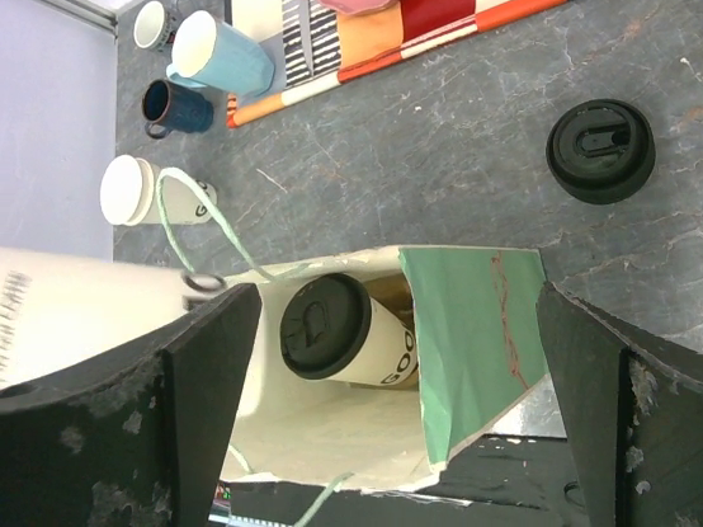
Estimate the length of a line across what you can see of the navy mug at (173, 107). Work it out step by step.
Physical span ≈ 9.2 cm
Opposite edges: (142, 112), (209, 102)
Span in pixels = sqrt((209 - 142)^2 + (112 - 102)^2) = 68 px
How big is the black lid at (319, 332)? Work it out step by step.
Physical span ≈ 8.6 cm
Opposite edges: (294, 371), (354, 281)
Span in pixels = sqrt((354 - 294)^2 + (371 - 281)^2) = 108 px
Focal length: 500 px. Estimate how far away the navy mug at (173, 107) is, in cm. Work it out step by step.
Depth = focal length * physical span / span in pixels = 500 * 9.2 / 68 = 67.6 cm
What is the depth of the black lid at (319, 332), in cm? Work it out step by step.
Depth = focal length * physical span / span in pixels = 500 * 8.6 / 108 = 39.8 cm
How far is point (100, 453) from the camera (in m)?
0.072
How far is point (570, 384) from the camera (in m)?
0.121
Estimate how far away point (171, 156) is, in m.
0.788
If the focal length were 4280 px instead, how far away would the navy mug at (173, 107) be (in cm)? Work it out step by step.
Depth = focal length * physical span / span in pixels = 4280 * 9.2 / 68 = 579.1 cm
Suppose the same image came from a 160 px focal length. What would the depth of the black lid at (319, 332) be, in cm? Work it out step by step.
Depth = focal length * physical span / span in pixels = 160 * 8.6 / 108 = 12.7 cm
